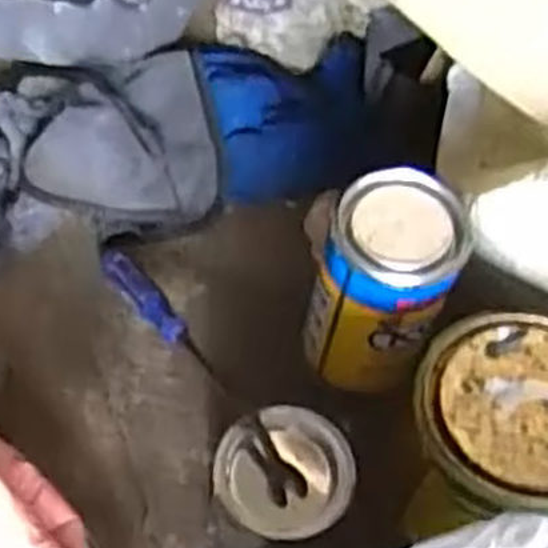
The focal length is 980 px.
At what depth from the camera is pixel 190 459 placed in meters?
0.589

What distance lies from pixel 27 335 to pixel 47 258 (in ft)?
0.177

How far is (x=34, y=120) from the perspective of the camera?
0.674 meters

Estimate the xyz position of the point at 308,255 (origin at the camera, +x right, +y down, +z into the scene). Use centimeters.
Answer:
(2.2, -1.1, 67.6)

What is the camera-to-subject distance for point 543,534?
0.361 meters

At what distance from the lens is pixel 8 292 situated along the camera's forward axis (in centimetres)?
63.7

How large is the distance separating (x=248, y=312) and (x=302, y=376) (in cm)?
5.6

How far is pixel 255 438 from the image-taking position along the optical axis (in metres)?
0.528

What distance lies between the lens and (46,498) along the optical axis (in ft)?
1.369

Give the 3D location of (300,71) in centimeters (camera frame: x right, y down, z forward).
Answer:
(1.7, -14.6, 75.0)

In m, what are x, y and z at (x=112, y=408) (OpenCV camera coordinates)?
(-0.102, 0.085, 0.608)

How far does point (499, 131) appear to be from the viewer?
1.873 ft

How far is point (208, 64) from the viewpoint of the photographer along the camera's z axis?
721 millimetres

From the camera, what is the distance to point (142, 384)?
2.014 feet

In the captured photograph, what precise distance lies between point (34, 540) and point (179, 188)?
1.067 ft

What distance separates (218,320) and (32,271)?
0.127 metres

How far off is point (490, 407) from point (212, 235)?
0.867 ft
